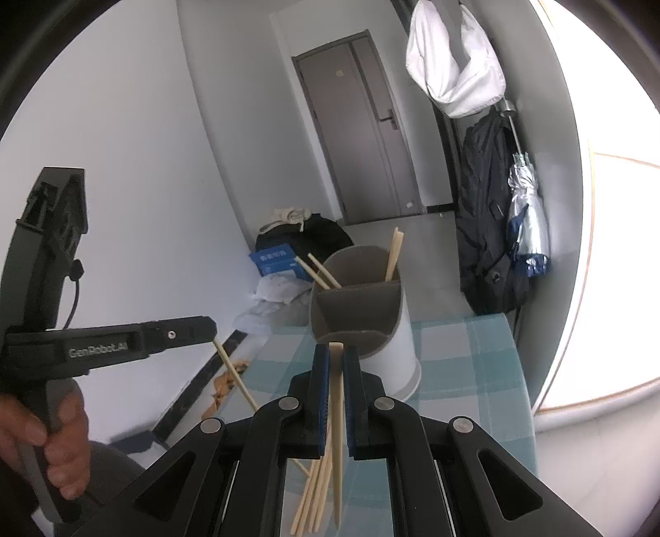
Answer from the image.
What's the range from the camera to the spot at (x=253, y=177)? The camera is 5.0ft from the spot at (x=253, y=177).
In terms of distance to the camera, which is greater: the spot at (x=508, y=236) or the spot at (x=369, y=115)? My answer is the spot at (x=369, y=115).
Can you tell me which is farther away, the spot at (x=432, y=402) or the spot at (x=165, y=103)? The spot at (x=165, y=103) is further away.
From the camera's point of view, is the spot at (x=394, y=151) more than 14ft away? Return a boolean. False
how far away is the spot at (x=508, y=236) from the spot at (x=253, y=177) Best guess: 5.1ft.
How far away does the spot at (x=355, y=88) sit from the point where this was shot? The camera is 6.2ft from the spot at (x=355, y=88).
